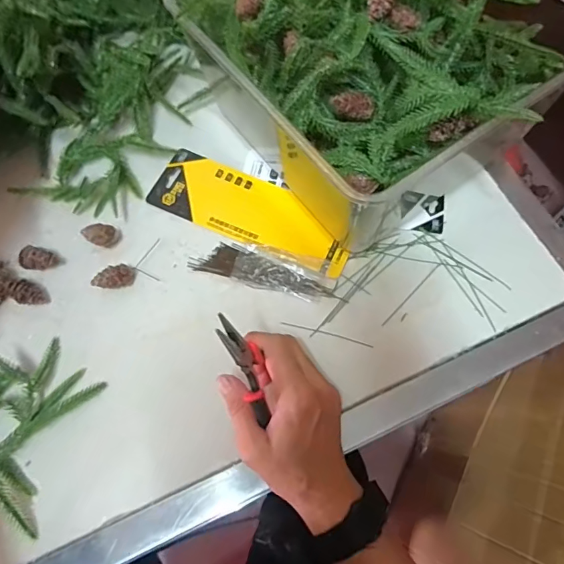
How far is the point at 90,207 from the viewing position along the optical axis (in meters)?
0.474

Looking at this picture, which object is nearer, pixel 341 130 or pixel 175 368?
pixel 341 130

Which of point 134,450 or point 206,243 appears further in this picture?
point 206,243

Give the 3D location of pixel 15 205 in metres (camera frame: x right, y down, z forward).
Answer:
(-0.283, -0.084, 0.485)

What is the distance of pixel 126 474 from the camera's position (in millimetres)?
388

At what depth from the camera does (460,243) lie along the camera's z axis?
0.439 m

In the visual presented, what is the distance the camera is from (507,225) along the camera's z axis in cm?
44.3

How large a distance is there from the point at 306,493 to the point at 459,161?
366mm

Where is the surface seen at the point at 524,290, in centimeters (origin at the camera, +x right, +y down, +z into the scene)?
(23.9, 0.8, 41.4)

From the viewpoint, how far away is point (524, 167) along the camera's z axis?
51.71 inches

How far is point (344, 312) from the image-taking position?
41.9 cm

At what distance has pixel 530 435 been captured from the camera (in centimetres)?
72.4

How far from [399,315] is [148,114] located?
36.3 centimetres

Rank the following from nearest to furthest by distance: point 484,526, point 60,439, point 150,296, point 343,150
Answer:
point 343,150, point 60,439, point 150,296, point 484,526

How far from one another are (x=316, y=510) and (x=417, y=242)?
0.859 ft

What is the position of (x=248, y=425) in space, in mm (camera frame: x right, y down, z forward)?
(-23, 103, 325)

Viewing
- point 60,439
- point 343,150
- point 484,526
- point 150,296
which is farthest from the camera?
point 484,526

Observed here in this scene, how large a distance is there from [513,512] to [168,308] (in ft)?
2.039

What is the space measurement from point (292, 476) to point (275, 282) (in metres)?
0.175

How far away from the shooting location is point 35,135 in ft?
1.610

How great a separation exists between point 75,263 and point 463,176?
0.417 metres

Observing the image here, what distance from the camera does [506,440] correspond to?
2.478 feet

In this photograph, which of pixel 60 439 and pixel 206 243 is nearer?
pixel 60 439
